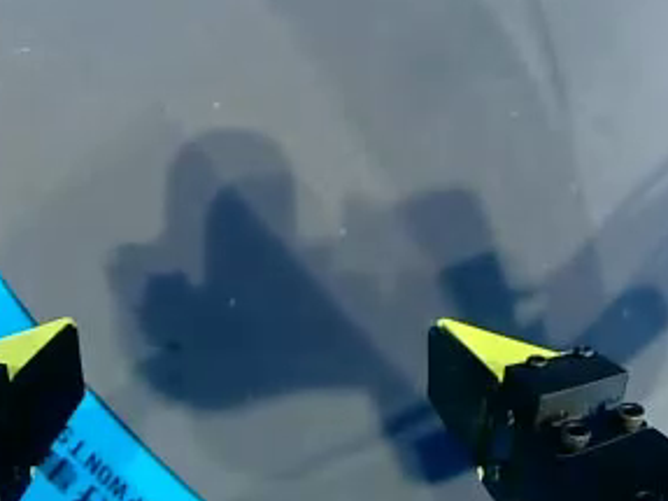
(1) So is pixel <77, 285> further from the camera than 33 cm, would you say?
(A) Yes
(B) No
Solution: (B) No
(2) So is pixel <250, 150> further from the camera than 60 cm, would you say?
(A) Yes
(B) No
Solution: (B) No
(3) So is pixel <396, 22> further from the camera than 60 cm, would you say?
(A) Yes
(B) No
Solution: (B) No
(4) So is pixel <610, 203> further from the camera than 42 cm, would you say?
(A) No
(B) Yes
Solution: (A) No
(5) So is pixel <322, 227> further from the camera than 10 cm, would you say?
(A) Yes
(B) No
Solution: (A) Yes
